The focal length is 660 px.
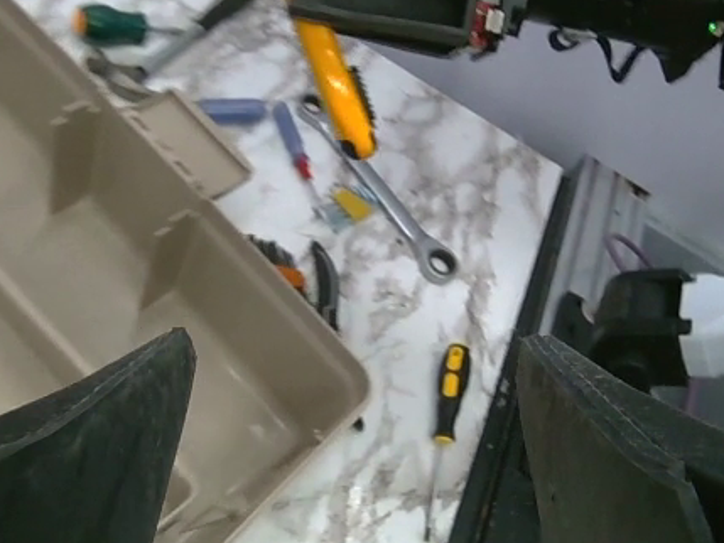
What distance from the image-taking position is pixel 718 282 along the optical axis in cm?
45.9

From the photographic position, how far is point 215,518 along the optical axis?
13.75 inches

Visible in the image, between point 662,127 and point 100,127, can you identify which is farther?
point 662,127

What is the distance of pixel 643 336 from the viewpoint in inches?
18.11

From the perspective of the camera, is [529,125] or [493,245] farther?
[529,125]

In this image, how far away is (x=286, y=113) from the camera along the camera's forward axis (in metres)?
0.631

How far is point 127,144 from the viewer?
0.444m

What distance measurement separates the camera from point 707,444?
0.082 meters

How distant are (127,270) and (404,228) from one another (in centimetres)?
24.5

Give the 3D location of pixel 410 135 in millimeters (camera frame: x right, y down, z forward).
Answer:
(51, -141, 685)

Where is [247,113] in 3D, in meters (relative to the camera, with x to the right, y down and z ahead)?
(-0.104, -0.143, 0.602)

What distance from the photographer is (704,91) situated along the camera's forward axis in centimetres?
65.7

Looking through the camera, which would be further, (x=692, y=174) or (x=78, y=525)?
(x=692, y=174)

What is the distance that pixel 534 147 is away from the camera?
2.558ft

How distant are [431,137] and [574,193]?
0.178 metres

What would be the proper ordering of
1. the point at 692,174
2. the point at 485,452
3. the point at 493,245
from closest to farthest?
the point at 485,452 < the point at 493,245 < the point at 692,174

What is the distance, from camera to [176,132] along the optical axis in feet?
1.520

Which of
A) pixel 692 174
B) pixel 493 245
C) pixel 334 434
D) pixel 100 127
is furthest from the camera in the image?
pixel 692 174

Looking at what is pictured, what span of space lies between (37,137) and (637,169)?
0.616 m

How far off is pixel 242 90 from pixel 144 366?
0.550m

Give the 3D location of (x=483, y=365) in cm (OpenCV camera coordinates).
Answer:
(10.6, 8.1, 57.3)

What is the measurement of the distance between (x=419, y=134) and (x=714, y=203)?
35.7cm

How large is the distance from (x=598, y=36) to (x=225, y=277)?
27.1 centimetres
